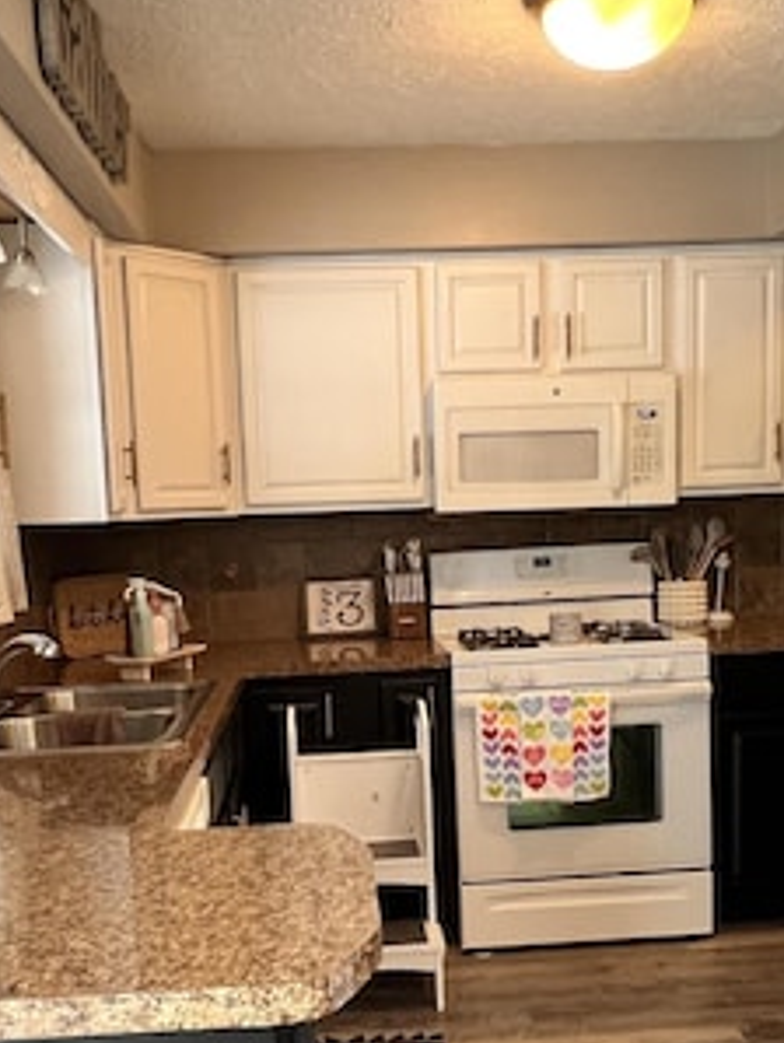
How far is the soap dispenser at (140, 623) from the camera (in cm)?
320.5
